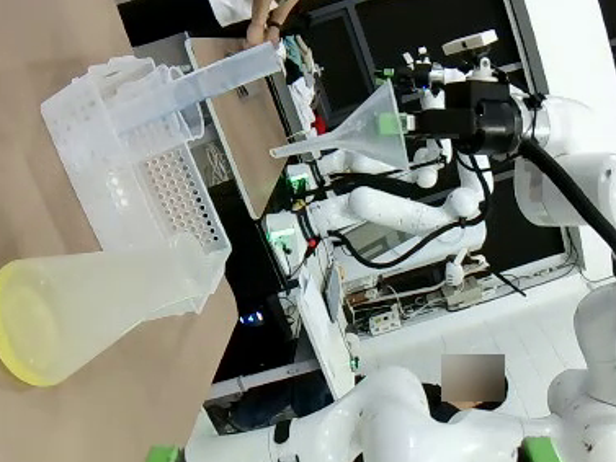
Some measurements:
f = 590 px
The range from the camera to pixel (x=87, y=438) is forty-seven centimetres.
The range from the camera to pixel (x=435, y=10) is four hundred forty-two centimetres.
The range from the camera to pixel (x=455, y=439) is seventy-eight centimetres.
The range from the camera to pixel (x=237, y=141) is one hundred ninety-five centimetres.
